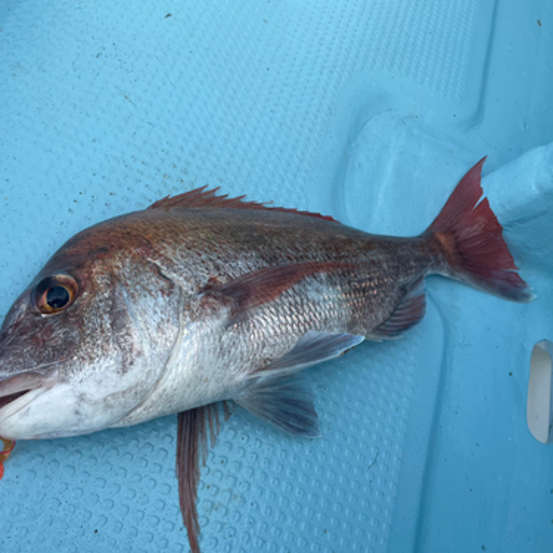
(1) Where along the depth axis is the drain hole, counting from the camera, in centimeters?
Solution: 56.2 cm
